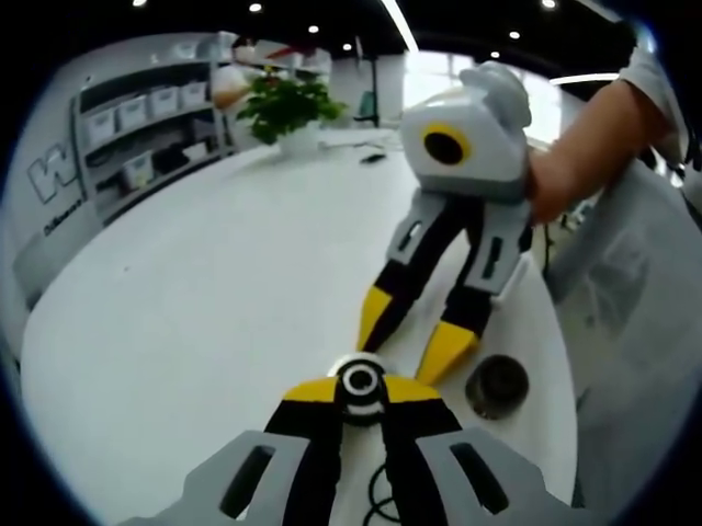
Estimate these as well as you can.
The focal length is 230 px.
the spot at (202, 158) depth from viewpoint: 176 cm.
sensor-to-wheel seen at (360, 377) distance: 12 cm.
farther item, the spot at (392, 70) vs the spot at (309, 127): The spot at (392, 70).
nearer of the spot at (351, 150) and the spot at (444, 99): The spot at (444, 99).
